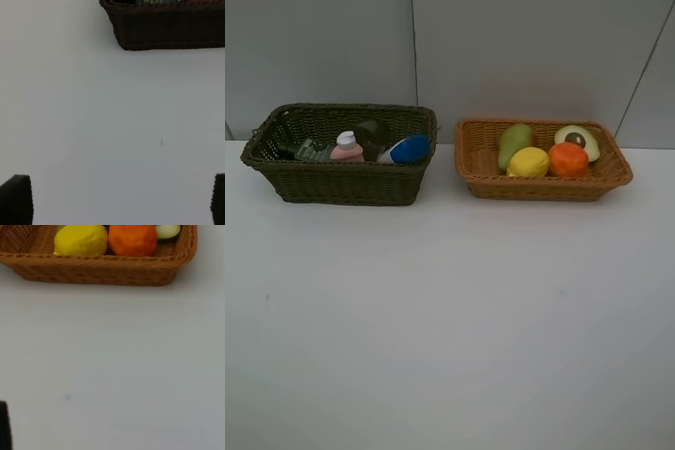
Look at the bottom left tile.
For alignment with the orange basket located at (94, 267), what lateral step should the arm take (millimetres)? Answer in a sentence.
That's 77 mm to the left.
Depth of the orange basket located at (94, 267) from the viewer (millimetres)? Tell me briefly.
About 503 mm from the camera.
